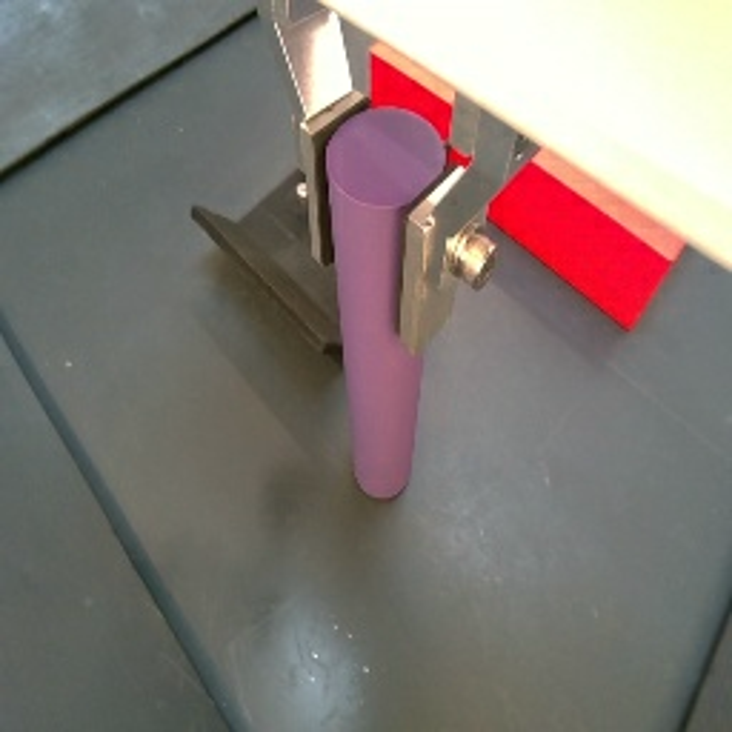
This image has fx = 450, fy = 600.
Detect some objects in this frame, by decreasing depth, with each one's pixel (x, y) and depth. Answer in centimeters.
- black plastic part: [273, 241]; 30.8 cm
- red block: [604, 247]; 26.4 cm

